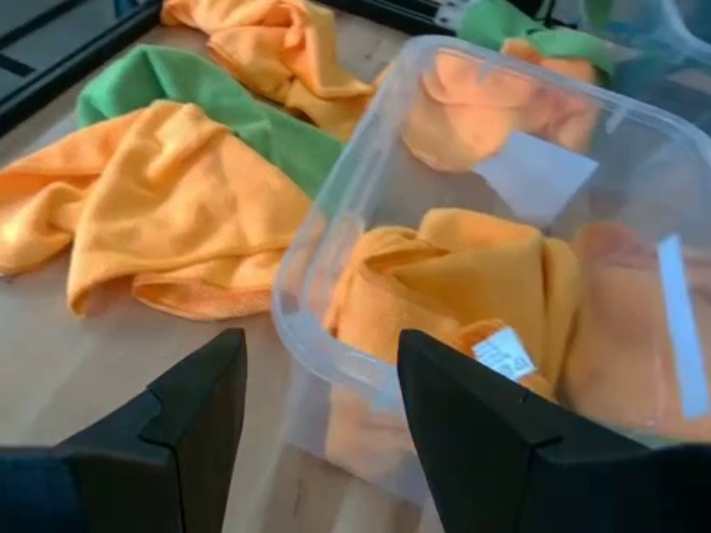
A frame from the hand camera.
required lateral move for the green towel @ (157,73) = left
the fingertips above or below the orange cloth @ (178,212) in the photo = below
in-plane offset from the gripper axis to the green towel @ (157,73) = 11.7 centimeters to the left / 7.4 centimeters up
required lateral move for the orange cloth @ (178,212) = left
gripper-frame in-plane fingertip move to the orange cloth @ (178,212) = 8.7 centimeters to the left / 2.2 centimeters down
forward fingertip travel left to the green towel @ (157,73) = 33.3 centimeters
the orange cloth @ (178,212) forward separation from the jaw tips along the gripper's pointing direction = 23.9 centimeters
